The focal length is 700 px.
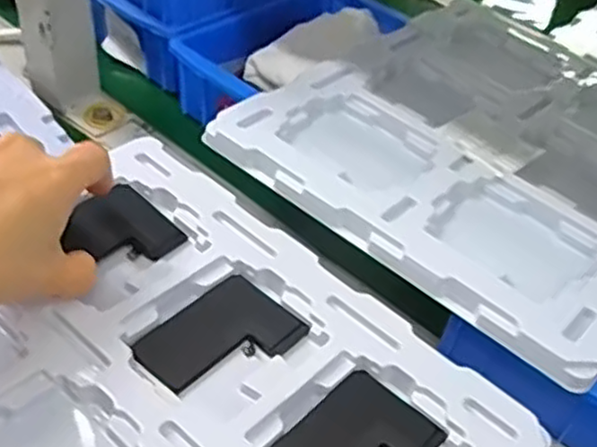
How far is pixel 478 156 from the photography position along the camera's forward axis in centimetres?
46.9

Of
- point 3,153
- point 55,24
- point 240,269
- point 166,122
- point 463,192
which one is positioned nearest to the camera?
point 3,153

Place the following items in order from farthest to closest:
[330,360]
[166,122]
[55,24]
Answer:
[166,122] > [55,24] > [330,360]

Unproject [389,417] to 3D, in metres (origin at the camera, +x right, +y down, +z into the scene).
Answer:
(0.046, 0.099, 0.345)

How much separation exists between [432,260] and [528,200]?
3.92 inches

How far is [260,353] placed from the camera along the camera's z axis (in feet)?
1.21

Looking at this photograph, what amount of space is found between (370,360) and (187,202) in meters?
0.15

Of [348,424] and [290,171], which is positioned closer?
[348,424]

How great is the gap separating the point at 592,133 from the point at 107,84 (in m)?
0.41

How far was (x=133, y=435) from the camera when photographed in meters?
0.31

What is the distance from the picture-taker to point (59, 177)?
1.079 feet

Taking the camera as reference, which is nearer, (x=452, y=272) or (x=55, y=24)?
(x=452, y=272)

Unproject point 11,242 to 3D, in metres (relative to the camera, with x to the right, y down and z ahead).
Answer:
(-0.124, 0.009, 0.303)

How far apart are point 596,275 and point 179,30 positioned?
14.53 inches

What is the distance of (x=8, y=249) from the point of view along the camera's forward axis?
0.30 meters

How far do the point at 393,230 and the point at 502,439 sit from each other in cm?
13.2

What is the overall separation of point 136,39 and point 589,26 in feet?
1.59

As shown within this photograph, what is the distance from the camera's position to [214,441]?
317mm

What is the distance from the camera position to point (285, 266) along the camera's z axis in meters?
0.41

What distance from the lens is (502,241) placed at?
42.3 centimetres

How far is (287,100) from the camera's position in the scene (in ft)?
1.60

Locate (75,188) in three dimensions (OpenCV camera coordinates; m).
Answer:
(-0.107, -0.017, 0.338)

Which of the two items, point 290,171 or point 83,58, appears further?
point 83,58
